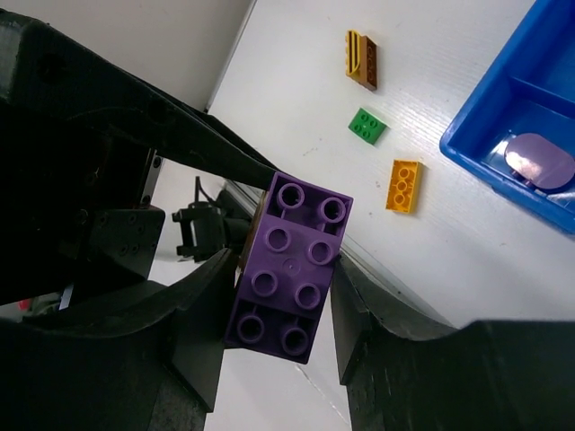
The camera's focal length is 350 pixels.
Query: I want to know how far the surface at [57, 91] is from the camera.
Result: ~3.7 in
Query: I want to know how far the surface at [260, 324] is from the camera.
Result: ~4.8 in
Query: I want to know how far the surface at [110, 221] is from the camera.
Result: ~5.9 in
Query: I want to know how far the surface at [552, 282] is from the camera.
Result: ~13.9 in
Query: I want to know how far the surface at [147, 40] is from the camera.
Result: ~23.7 in
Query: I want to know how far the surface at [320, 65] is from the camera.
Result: ~21.1 in
